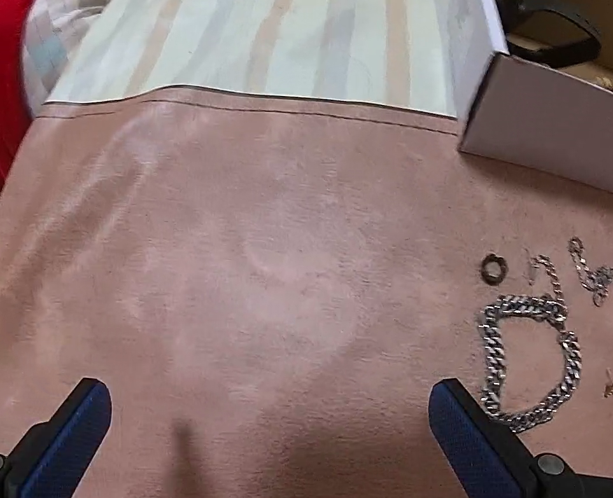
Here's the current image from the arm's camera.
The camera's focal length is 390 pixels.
Question: How much distance lies between the point at x=485, y=163 and the point at x=580, y=231, point to point, in mm? Return JSON.
Answer: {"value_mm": 62}

Question: How much distance lies between the point at x=436, y=35 and the point at x=494, y=414, point to point, in mm? Return JSON.
Answer: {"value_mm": 214}

Question: How much distance lies between the point at x=70, y=295 and the point at x=75, y=421, point to point, in mm? Return JSON.
Answer: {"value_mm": 109}

Question: Report the depth difference of the point at x=307, y=49 with respect to the point at x=70, y=295. (in mm) Return JSON.
Answer: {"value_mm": 42}

Question: I need to know if the point at x=436, y=35 is closer than 100 millimeters to the camera. Return JSON.
Answer: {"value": false}

Question: Estimate the camera's range to the point at x=485, y=163. (in mm) Return JSON.
Answer: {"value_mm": 179}

Question: For my depth test, please say which of the point at x=75, y=421 and the point at x=580, y=231 is the farther object. Return JSON.
Answer: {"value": "point at x=580, y=231"}

Question: Checking: how far is the point at x=494, y=414 from my camera right now, in mm? Return JSON.
Answer: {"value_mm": 141}

